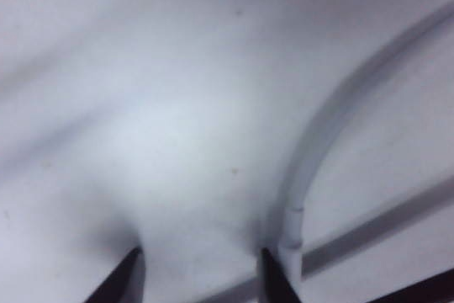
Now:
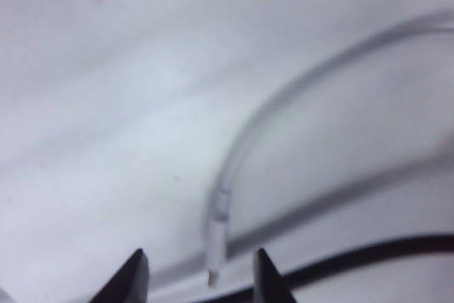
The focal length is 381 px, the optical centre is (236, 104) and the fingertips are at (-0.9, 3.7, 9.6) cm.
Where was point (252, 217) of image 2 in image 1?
[326, 230]
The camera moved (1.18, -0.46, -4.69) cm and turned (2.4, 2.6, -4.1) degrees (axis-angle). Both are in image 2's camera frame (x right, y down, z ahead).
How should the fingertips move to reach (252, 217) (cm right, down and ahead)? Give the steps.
In image 1: (326, 230)
Lens distortion: small
Corrected for the turn = (326, 230) rotated by (-2.4, -2.6, 4.1) degrees = (299, 252)
Disparity in x = 299 - 252 = 47 px
Pixels from centre = 299 - 236 = 63 px
Depth = (focal length · move right - pixels from centre · move ahead) / disparity = (381 · 1.18 - 63 · (-4.69)) / 47 = (449.58 - (-295.47)) / 47 = 745.05 / 47 = 15.9 cm
Right of the camera = (x - centre x) · depth / focal length = (252 - 236) · 15.9 / 381 = 0.7 cm
Down from the camera = (y - centre y) · depth / focal length = (217 - 104) · 15.9 / 381 = 4.7 cm
Offset = (right, down, depth) - fingertips = (0.7, 4.7, 15.9) - (-0.9, 3.7, 9.6) = (1.6, 1.0, 6.3) cm
Between the fingers? no
